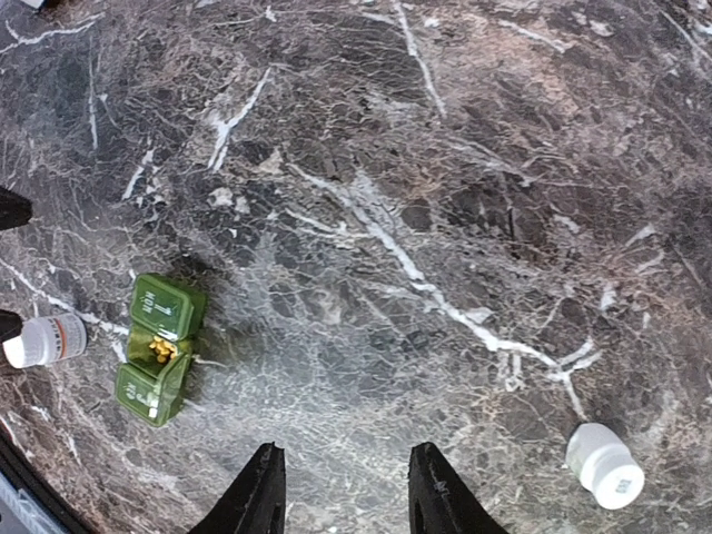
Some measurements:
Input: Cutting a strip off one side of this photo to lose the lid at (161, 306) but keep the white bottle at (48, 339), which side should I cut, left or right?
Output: right
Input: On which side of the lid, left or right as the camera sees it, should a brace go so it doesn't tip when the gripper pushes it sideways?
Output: left
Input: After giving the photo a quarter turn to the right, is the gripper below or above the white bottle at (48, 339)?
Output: below
